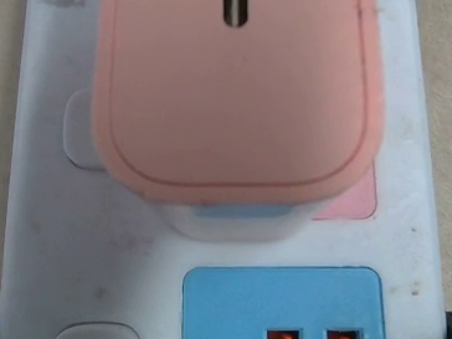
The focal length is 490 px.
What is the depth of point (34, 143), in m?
0.086
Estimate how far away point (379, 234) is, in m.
0.082
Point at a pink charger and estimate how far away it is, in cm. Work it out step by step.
Pixel: (236, 97)
Opposite edges: (97, 56), (379, 56)
Size in pixels = 379 - 97 = 282 px
True size ≈ 3.0 cm
Distance from the camera = focal length * true size / size in pixels = 490 * 3.0 / 282 = 5.2 cm
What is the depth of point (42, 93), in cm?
8.5
